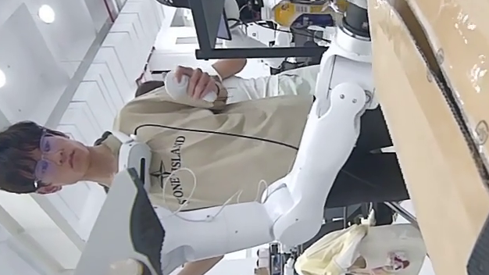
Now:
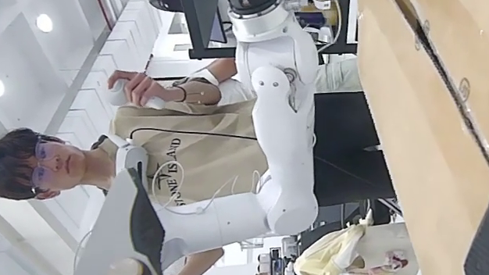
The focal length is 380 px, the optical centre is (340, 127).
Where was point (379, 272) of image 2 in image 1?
[380, 272]
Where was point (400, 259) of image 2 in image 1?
[401, 260]
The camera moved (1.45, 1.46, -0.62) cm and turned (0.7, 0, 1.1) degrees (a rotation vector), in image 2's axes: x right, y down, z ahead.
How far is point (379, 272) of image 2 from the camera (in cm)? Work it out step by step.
In image 1: (380, 272)
Lens distortion: small
Without the rotation = (380, 272) rotated by (-0.7, 0, -1.1) degrees = (383, 277)
Shift in y = 277 - 272 = 5 px, too small to triangulate
Depth ≈ 144.4 cm
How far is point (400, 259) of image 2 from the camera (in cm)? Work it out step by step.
In image 1: (401, 260)
Lens distortion: small
Without the rotation = (401, 260) rotated by (-0.7, 0, -1.1) degrees = (404, 264)
Shift in y = 264 - 259 = 5 px, too small to triangulate
Depth ≈ 144.8 cm
